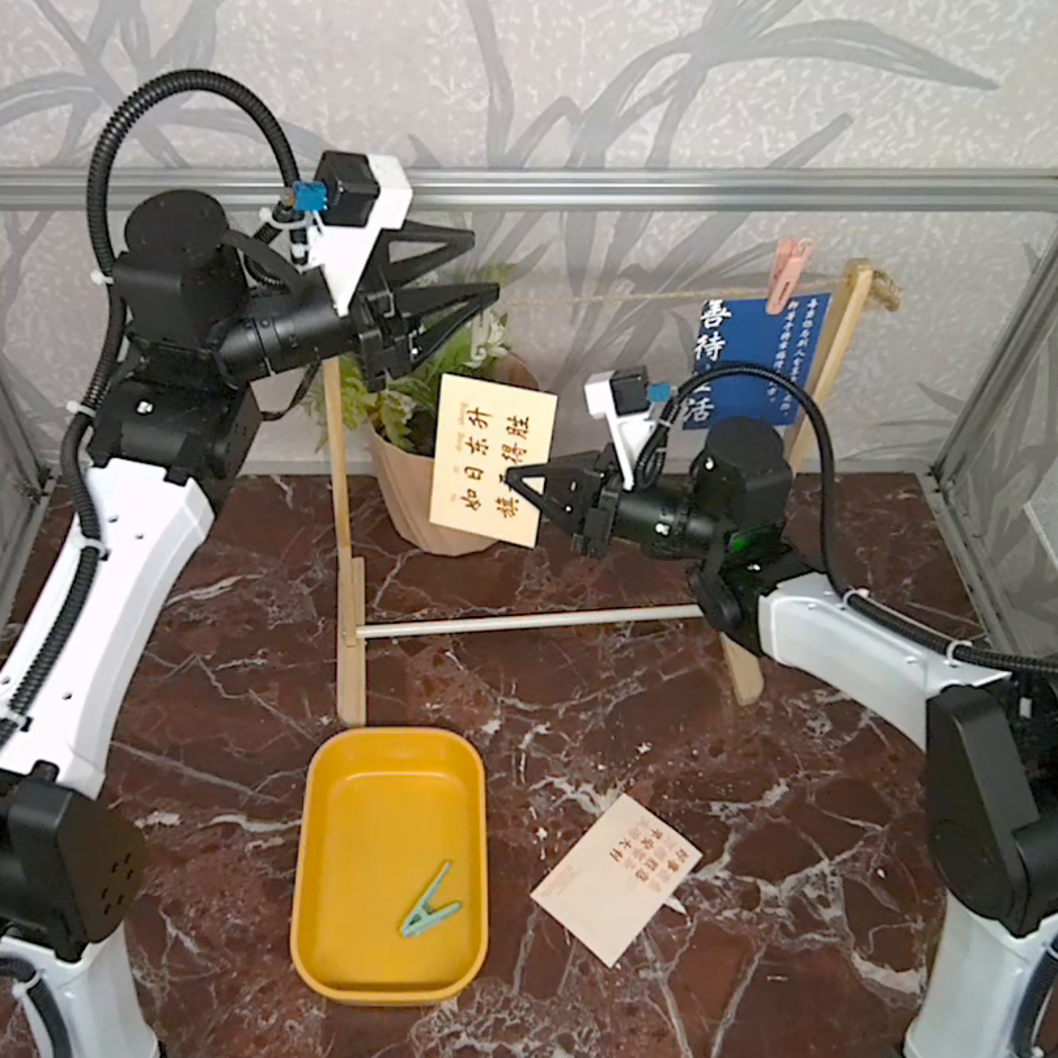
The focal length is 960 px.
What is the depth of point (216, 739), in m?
0.99
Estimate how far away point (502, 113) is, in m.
0.93
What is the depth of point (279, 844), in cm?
92.0
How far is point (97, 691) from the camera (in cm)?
49.5
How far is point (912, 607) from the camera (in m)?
1.10
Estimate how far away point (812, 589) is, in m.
0.69
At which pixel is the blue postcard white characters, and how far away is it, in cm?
(782, 328), 77.6 cm
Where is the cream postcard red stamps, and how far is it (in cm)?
(628, 865), 89.8 cm
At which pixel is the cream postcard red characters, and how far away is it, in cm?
(487, 430), 81.6 cm
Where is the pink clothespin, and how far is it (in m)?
(790, 266), 0.710 m
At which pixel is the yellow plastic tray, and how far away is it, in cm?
(379, 815), 92.1 cm
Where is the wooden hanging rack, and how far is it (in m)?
(865, 289), 0.734 m
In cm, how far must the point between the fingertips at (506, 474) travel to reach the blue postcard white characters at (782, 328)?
25.2
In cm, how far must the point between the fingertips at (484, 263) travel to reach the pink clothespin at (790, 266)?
24.2
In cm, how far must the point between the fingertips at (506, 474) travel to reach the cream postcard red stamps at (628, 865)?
38.5
